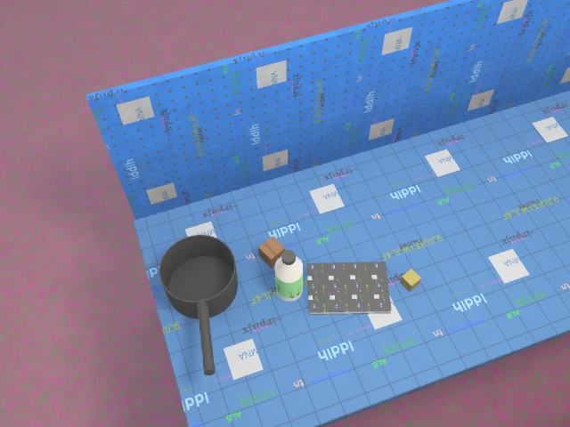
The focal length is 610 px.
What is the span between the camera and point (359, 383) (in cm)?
130.1

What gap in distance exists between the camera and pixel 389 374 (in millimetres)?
1312

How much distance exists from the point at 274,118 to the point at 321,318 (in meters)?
0.59

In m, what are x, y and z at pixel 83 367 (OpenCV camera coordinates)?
(-0.704, 0.539, 2.130)

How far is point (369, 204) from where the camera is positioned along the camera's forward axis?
1.55 m

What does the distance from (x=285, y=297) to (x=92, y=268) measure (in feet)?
3.96

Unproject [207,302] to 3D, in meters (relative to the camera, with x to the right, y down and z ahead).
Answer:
(-0.168, 0.191, 1.316)

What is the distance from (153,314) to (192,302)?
0.99 meters

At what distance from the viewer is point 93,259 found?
2369 mm

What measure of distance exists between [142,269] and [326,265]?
111.0 centimetres

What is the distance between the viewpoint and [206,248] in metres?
1.44

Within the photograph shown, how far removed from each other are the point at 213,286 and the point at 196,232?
0.16m

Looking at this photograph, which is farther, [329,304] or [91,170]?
[91,170]

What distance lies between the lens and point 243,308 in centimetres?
140.1

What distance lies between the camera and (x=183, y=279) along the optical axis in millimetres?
1439

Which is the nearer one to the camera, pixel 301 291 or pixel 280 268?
pixel 280 268

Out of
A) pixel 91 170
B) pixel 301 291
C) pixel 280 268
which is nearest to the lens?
pixel 280 268

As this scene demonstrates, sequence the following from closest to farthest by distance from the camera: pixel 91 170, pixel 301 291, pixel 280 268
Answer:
pixel 280 268 → pixel 301 291 → pixel 91 170

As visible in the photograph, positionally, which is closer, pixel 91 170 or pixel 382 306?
pixel 382 306

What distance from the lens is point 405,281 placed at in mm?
1402

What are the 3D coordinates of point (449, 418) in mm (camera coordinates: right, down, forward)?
(543, 678, 2017)

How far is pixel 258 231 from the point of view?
4.968 feet

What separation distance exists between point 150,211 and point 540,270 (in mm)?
1086
